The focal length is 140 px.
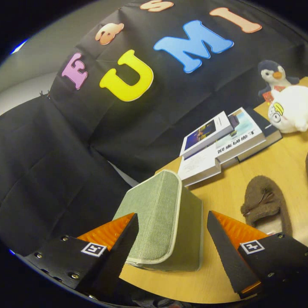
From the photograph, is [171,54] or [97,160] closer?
[171,54]

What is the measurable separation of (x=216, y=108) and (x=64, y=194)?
1.124 metres

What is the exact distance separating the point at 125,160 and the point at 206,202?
82.8cm

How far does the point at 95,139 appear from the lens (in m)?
1.080

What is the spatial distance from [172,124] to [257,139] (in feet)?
1.800

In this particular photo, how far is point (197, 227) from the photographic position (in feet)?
0.916

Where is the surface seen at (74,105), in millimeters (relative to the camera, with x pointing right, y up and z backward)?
(-643, 439, -934)

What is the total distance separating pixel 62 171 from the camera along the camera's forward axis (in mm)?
858

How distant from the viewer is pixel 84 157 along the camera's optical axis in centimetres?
102.8

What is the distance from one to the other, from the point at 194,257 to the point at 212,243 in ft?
0.202

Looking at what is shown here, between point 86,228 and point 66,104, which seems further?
point 66,104

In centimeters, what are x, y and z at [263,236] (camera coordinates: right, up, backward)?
(8.1, -7.3, -6.3)

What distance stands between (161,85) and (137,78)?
0.149 meters

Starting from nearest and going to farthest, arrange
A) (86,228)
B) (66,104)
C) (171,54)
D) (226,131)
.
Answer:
1. (226,131)
2. (171,54)
3. (86,228)
4. (66,104)

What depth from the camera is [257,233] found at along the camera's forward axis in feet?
0.233

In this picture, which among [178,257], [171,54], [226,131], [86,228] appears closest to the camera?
[178,257]

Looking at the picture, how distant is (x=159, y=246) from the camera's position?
0.180m

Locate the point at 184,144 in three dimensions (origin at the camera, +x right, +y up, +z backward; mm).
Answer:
(133, 48, -595)

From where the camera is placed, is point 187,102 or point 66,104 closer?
point 187,102

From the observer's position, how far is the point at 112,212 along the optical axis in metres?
0.932

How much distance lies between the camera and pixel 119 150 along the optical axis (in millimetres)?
1056

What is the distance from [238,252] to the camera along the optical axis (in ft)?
0.183

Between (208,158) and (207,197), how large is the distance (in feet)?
0.461
